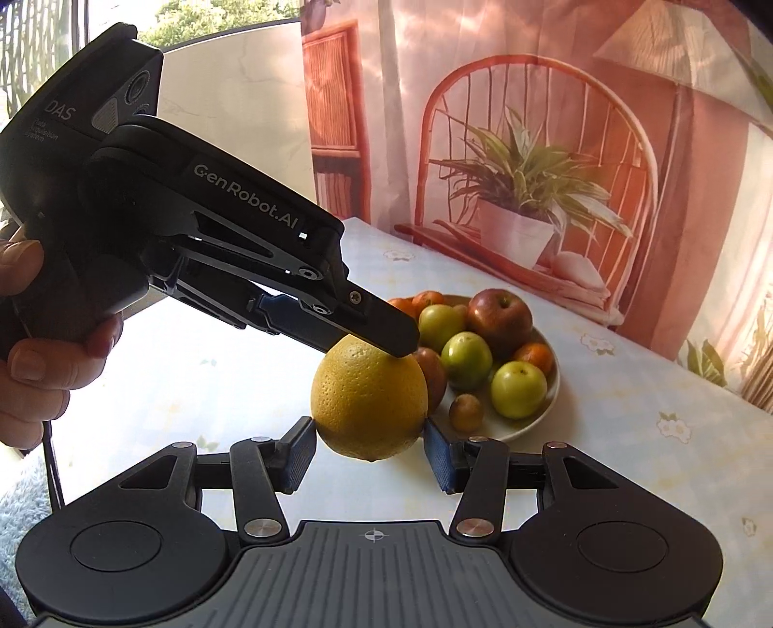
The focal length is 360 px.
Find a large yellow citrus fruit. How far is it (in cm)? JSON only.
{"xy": [368, 397], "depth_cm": 12.4}
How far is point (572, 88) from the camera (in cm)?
32.6
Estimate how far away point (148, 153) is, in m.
0.074
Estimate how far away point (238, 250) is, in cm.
9.9
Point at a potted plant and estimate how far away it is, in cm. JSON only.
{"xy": [532, 188], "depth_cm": 45.6}
